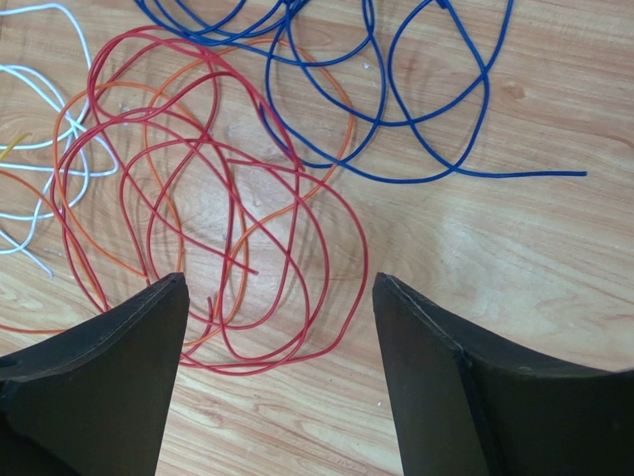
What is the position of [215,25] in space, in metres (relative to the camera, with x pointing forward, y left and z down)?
(0.204, 0.050, -0.104)

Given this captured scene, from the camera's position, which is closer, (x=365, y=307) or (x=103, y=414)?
(x=103, y=414)

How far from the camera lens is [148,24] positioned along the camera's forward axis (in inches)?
8.28

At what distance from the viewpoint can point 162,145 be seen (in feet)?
0.66

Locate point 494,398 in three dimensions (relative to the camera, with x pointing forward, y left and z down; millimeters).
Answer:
(66, -26, 24)

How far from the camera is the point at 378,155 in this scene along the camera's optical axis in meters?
0.20

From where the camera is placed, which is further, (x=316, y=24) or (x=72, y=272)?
(x=72, y=272)

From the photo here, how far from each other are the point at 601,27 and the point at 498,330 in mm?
133

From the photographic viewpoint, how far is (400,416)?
4.58 inches

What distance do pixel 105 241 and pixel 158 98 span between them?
0.09 meters

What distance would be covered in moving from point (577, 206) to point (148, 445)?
0.19 metres

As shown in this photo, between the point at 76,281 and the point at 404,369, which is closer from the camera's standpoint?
the point at 404,369

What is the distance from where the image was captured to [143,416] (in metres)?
0.10

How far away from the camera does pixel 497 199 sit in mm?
196

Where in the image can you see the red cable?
[246,370]

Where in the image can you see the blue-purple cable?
[508, 176]

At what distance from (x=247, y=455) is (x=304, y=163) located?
165 mm

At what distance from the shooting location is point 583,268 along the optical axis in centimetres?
19.4

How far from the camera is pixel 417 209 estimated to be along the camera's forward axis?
0.20 m
